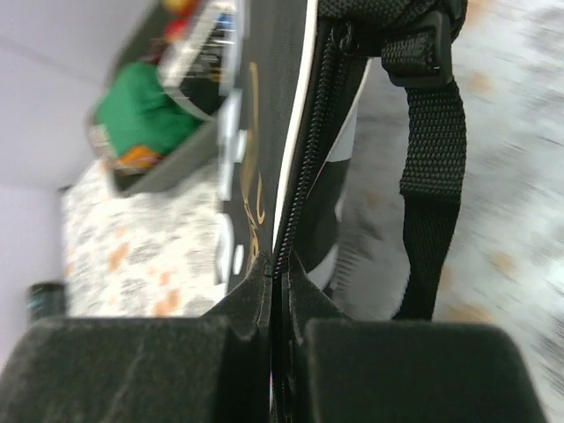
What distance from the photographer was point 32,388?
1.19 inches

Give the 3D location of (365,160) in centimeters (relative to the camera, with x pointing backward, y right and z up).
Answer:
(-30.6, 7.3, 4.8)

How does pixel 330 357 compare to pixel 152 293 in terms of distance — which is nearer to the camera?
pixel 330 357

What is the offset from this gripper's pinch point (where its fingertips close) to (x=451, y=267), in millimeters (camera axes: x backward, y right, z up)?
(-101, 125, -19)

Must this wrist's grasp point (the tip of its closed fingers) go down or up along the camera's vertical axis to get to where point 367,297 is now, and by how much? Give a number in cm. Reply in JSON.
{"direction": "down", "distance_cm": 5.0}

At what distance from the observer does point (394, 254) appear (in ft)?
0.92

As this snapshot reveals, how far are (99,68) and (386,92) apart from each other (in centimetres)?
48.5

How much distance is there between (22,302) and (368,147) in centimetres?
79.2

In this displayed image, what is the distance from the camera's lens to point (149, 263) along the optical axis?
53.0 centimetres

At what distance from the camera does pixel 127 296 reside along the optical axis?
1.856 feet

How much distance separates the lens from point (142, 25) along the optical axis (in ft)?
1.64

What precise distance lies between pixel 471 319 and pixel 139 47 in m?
0.56

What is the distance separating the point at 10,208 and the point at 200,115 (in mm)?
673

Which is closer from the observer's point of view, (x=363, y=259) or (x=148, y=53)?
(x=363, y=259)

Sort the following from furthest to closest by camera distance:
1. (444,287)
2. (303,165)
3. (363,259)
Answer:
(363,259)
(444,287)
(303,165)

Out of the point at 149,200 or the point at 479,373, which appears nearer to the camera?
the point at 479,373

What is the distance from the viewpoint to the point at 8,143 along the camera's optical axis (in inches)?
26.01

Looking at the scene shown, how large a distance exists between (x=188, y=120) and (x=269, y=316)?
375mm

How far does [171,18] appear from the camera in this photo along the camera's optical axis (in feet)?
1.58

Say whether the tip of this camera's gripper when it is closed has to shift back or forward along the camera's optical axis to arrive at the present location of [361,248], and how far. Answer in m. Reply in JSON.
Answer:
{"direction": "forward", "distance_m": 0.150}

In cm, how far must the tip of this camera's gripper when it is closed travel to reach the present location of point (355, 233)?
16.9

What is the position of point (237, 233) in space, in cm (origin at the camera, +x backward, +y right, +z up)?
(-20.9, -2.7, -1.1)

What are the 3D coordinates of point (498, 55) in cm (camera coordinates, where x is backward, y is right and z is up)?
(-24.5, 15.5, 11.5)

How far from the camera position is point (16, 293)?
723 millimetres

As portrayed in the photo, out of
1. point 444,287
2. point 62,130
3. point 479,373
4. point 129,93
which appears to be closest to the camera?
point 479,373

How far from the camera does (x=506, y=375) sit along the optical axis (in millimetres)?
31

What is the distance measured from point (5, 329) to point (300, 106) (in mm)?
852
